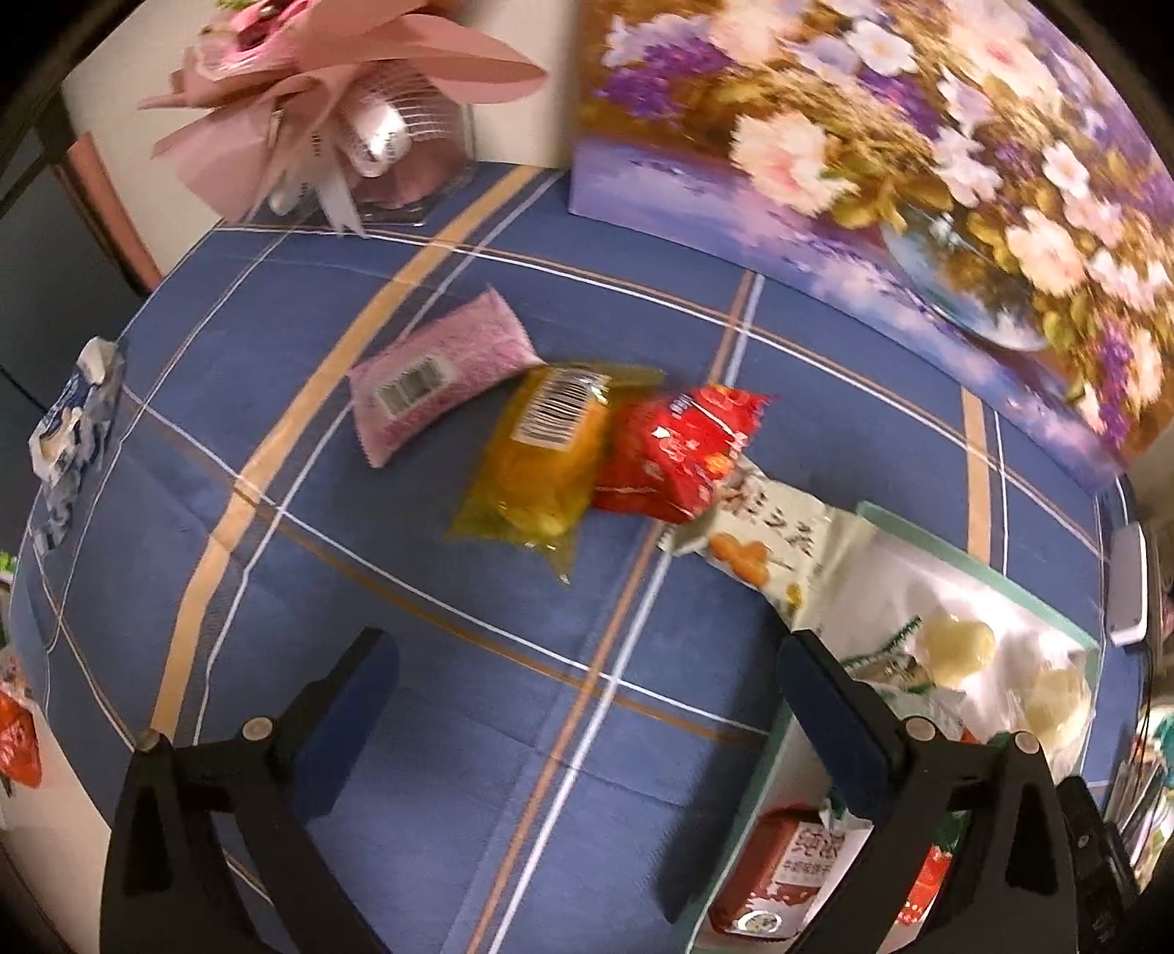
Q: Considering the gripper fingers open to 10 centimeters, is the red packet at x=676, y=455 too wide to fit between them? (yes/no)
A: No
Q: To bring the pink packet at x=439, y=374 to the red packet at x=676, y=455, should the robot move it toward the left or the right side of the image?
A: right
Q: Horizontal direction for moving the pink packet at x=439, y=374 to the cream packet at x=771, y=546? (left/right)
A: right
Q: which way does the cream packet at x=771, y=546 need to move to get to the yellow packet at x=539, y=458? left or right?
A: left
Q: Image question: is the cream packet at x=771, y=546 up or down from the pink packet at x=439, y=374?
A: down
